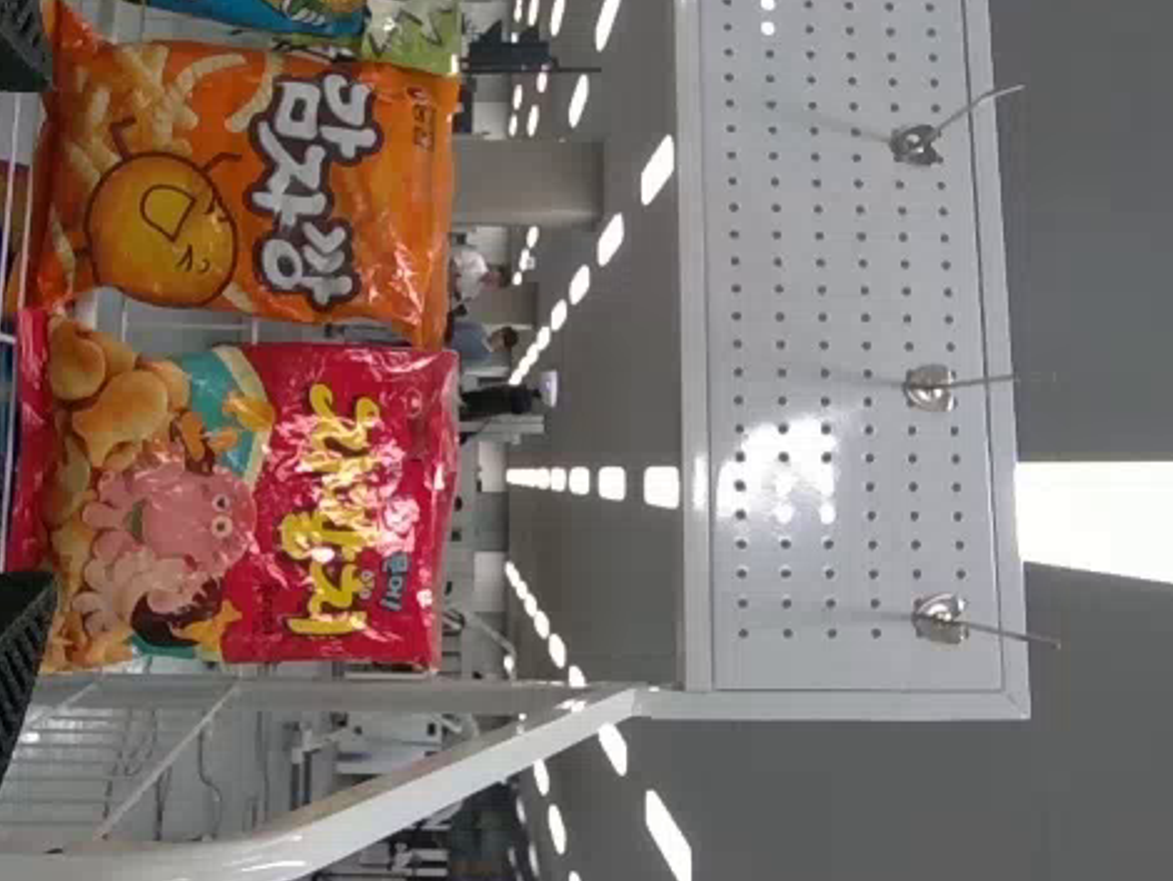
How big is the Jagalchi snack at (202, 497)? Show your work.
Physical size ≈ 22.8 cm
Edge pixels: (19, 490), (450, 508)
Size in the image = √((450 - 19)² + (508 - 490)²) = 431 px
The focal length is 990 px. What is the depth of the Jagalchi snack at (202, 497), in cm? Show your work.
Distance = focal length × physical size / size in the image = 990 × 22.8 / 431 = 52.4 cm
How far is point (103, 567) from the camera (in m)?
0.47
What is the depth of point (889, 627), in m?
0.56
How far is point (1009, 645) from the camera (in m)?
0.56
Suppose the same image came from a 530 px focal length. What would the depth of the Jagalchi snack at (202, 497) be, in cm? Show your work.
Distance = focal length × physical size / size in the image = 530 × 22.8 / 431 = 28.0 cm
